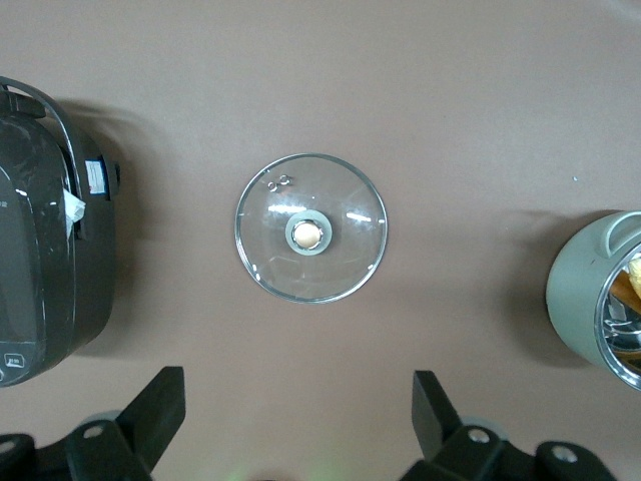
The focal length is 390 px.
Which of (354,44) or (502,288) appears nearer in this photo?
(354,44)

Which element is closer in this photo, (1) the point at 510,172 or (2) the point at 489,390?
(1) the point at 510,172

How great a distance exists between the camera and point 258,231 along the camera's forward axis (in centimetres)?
62.4

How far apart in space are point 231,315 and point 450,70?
0.516m

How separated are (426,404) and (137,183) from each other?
608mm

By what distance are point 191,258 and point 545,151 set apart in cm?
58.3

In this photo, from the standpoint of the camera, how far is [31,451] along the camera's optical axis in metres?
0.099

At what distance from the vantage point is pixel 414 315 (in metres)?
0.640

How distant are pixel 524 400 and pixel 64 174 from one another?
0.771 meters

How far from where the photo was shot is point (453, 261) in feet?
2.049

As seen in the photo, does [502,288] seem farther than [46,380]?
No

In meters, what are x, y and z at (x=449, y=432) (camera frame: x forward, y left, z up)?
(0.114, -0.037, -0.055)

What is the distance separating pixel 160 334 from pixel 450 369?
0.493 metres

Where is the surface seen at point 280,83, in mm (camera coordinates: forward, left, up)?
(589, 65, 245)

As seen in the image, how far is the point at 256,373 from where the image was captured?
26.05 inches

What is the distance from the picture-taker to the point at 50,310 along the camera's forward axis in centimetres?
47.2

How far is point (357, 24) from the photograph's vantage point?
1.881 feet

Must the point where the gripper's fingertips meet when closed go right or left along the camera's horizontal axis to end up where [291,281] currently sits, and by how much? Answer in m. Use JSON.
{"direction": "left", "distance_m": 0.041}

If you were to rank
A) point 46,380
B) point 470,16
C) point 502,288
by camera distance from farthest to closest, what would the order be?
point 46,380 → point 502,288 → point 470,16

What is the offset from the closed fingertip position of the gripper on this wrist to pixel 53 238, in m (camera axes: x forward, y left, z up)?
(0.298, 0.314, 0.069)

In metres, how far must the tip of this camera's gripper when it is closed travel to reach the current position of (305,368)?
0.516

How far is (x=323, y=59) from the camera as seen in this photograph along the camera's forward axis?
22.92 inches

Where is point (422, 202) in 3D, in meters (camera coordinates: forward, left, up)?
(0.612, -0.155, 0.066)

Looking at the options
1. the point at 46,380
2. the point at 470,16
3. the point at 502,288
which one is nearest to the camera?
the point at 470,16

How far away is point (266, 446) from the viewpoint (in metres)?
0.682

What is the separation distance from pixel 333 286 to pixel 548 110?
428mm

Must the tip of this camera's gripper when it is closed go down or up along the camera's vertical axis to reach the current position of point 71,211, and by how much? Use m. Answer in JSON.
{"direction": "up", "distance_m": 0.103}
